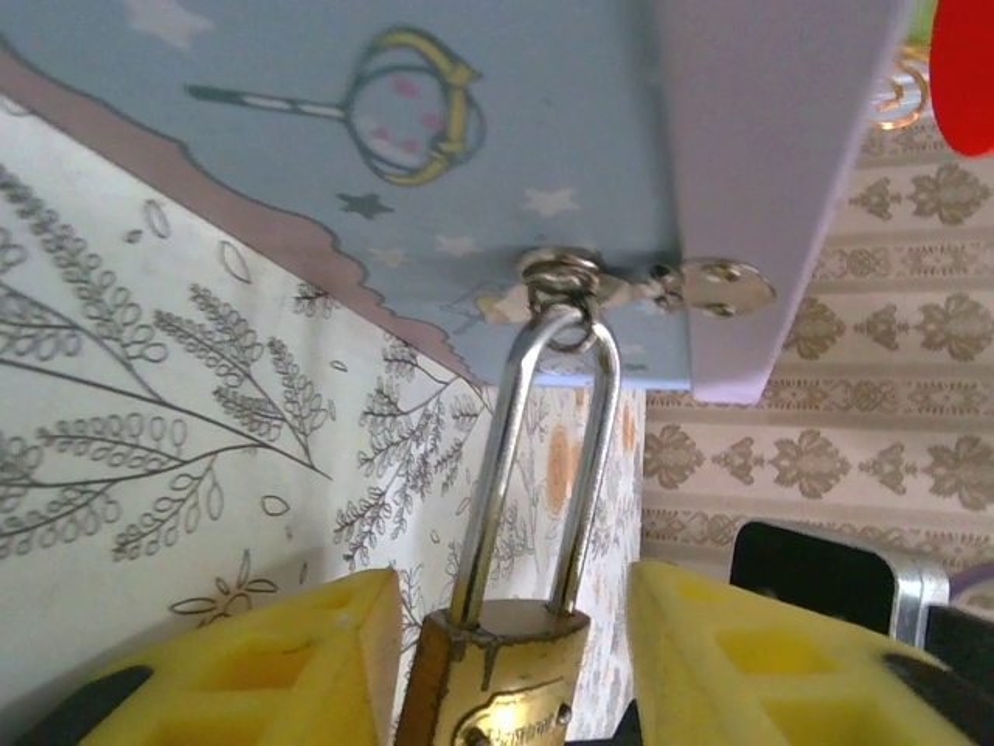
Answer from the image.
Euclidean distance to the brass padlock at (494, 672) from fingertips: 14 mm
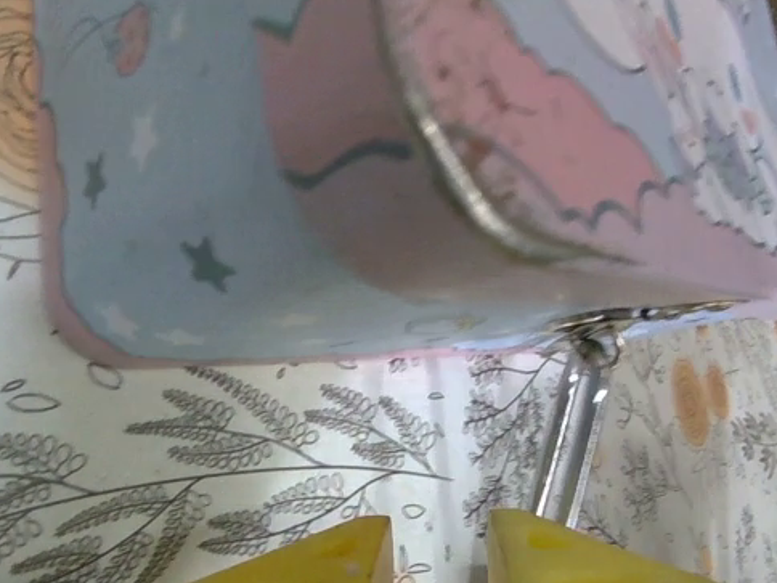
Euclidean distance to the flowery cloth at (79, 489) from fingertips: 53 mm
